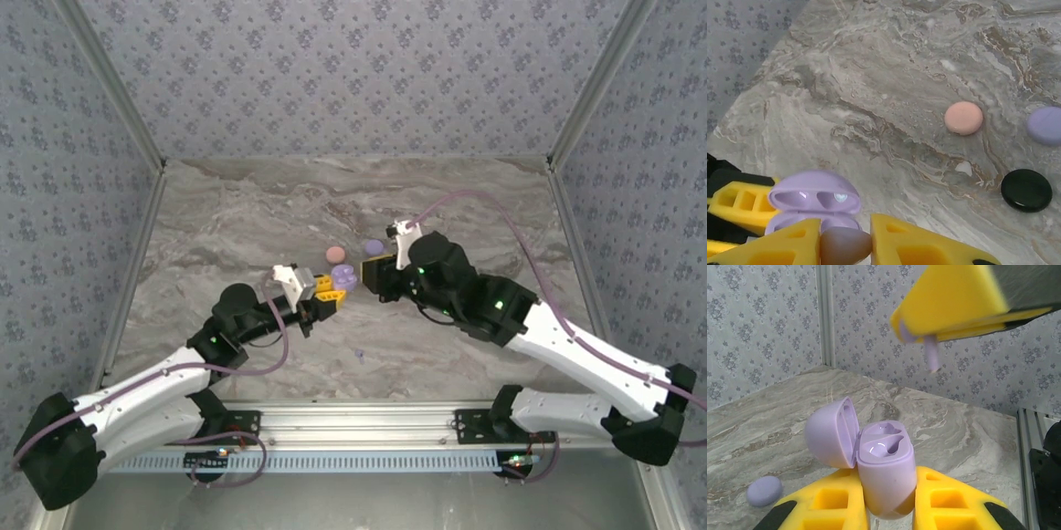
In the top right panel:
**Question:** In this image, is the pink disc at pixel [963, 118] narrower than 9cm? True or false?
**Answer:** true

**Question:** The lavender disc at pixel [1049, 125] to the black disc at pixel [1026, 189], how far?
**Answer:** 8.7cm

**Question:** From where the camera stands, is the lavender disc at pixel [1049, 125] or the pink disc at pixel [963, 118] closer?
**Answer:** the lavender disc

**Question:** What's the depth of the black disc at pixel [1026, 189] in this frame?
**Answer:** 31.7cm

